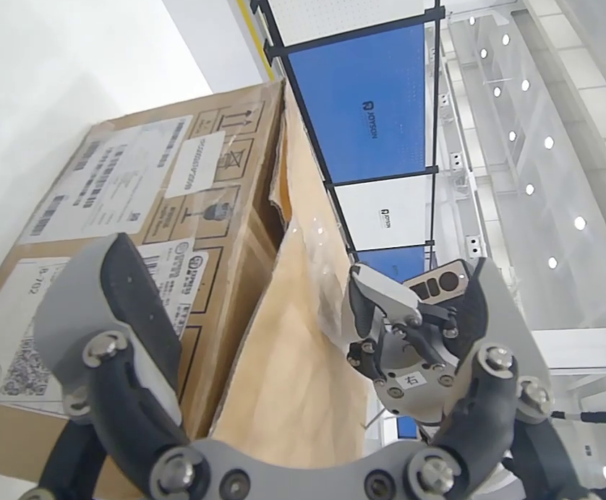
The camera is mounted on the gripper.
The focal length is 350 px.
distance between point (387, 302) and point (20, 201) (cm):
24.7
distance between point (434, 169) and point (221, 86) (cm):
220.8
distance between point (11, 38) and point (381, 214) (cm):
375.7
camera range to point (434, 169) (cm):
318.4
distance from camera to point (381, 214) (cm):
380.7
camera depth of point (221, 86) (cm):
171.0
